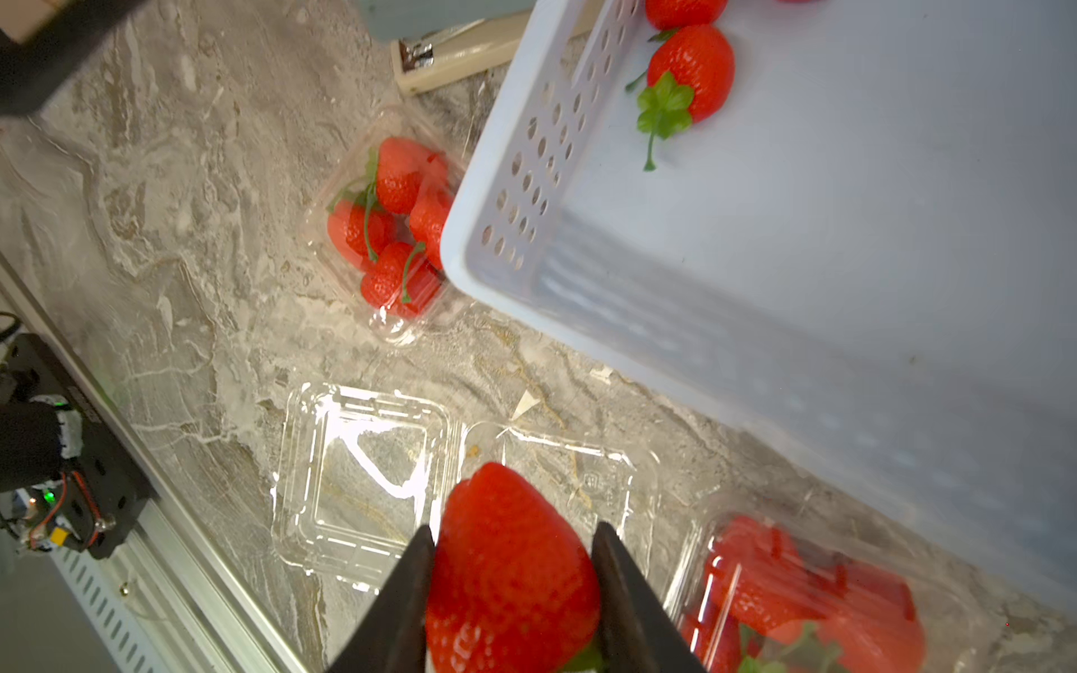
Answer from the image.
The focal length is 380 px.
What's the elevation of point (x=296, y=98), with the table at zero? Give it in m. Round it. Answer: Its height is 0.00 m.
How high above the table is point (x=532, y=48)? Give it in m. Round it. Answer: It's 0.09 m up.
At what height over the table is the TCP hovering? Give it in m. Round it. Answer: I'd estimate 0.12 m.
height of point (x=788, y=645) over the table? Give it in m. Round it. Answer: Its height is 0.04 m.
